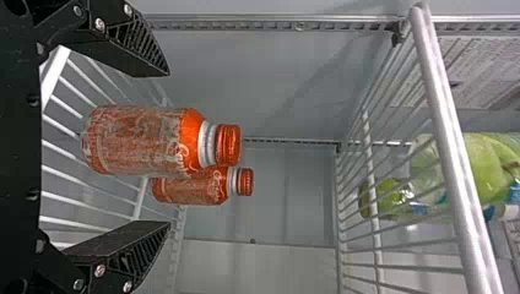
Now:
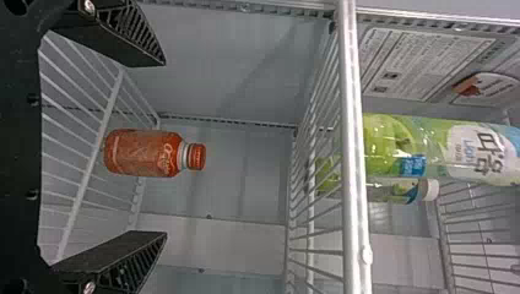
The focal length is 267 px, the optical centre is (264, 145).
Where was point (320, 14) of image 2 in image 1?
[382, 26]
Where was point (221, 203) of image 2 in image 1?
[264, 227]
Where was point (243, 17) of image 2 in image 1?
[295, 36]
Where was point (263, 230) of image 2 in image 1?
[311, 255]
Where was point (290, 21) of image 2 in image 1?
[347, 36]
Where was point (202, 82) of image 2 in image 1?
[245, 103]
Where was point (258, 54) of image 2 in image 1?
[307, 72]
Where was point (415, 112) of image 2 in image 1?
[473, 121]
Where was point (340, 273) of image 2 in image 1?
out of view
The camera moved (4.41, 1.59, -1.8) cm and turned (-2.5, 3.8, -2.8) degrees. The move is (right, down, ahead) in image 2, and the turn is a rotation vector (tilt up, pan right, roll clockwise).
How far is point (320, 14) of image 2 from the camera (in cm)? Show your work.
In image 1: (382, 26)
Lens distortion: small
With the camera's turn undone = (382, 26) rotated by (2.5, -3.8, 2.8) degrees = (369, 21)
Parallax in x = 369 - 320 = 49 px
Pixels from centre = 369 - 264 = 105 px
Depth = (focal length * move right - pixels from centre * move ahead) / parallax = (267 * 4.41 - 105 * (-1.8)) / 49 = (1177.47 - (-189)) / 49 = 1366.47 / 49 = 27.9 cm
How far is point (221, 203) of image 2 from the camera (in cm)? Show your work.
In image 1: (264, 227)
Lens distortion: small
With the camera's turn undone = (264, 227) rotated by (2.5, -3.8, 2.8) degrees = (243, 214)
Parallax in x = 243 - 221 = 22 px
Pixels from centre = 243 - 264 = -21 px
Depth = (focal length * move right - pixels from centre * move ahead) / parallax = (267 * 4.41 - (-21) * (-1.8)) / 22 = (1177.47 - 37.8) / 22 = 1139.67 / 22 = 51.8 cm
